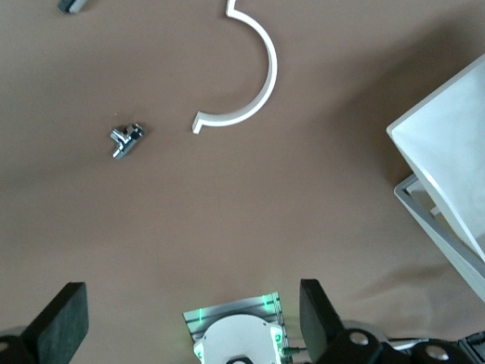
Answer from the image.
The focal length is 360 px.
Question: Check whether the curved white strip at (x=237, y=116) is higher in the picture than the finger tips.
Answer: yes

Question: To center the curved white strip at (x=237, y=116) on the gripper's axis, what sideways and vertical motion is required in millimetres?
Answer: 37mm to the right, then 83mm up

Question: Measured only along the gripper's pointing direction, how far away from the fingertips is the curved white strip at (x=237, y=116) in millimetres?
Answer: 367mm

